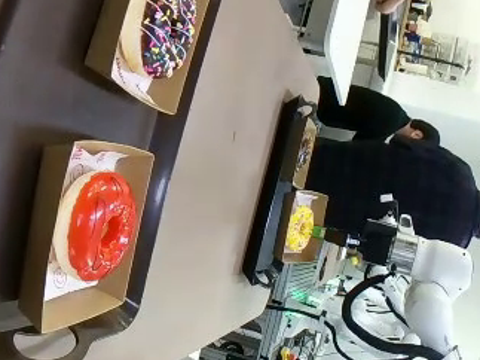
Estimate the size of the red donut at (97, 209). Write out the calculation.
Physical size: about 8.8 cm
Edges: (84, 279), (106, 172)
Apparent size = sqrt((106 - 84)^2 + (279 - 172)^2) = 109 px
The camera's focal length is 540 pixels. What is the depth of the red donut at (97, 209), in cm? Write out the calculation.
Depth = focal length * physical size / apparent size = 540 * 8.8 / 109 = 43.6 cm
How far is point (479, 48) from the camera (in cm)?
458.7
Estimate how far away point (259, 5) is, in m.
0.728
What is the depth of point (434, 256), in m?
1.060
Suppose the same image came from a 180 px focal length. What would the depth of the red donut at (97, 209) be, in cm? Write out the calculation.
Depth = focal length * physical size / apparent size = 180 * 8.8 / 109 = 14.5 cm
